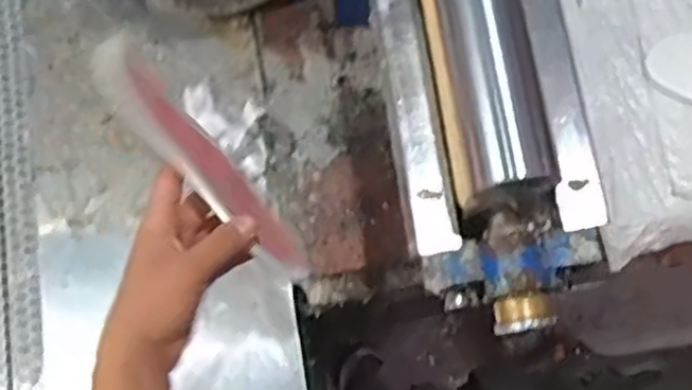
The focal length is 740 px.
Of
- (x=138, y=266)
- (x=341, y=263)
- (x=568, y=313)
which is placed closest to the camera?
(x=138, y=266)

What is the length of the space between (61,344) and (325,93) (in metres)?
0.369

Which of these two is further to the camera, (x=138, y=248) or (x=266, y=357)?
(x=266, y=357)

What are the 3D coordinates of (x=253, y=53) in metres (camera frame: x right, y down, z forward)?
(-0.102, -0.158, 0.824)

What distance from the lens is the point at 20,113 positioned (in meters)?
0.825

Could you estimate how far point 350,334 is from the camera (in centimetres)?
141.3

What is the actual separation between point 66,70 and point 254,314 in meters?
0.332

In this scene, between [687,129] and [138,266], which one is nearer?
[138,266]

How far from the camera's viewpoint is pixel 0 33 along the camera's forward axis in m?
0.849

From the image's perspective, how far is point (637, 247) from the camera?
0.726 metres

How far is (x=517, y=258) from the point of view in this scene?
1.535 ft

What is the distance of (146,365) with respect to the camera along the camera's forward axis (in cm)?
45.6

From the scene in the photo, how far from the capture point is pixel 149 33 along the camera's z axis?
83.1 cm

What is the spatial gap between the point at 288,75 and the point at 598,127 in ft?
1.061

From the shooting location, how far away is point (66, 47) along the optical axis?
0.805 m

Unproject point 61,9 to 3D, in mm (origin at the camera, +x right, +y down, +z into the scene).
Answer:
(-307, -201, 804)

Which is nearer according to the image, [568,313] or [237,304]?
[237,304]

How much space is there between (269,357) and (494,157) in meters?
0.398

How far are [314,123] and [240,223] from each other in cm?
28.3

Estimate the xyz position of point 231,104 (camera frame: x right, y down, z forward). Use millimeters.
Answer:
(-121, -96, 783)

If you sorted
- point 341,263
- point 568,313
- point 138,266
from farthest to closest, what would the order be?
point 568,313, point 341,263, point 138,266

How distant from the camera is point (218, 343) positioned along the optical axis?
2.449 feet

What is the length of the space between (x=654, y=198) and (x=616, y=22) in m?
0.193
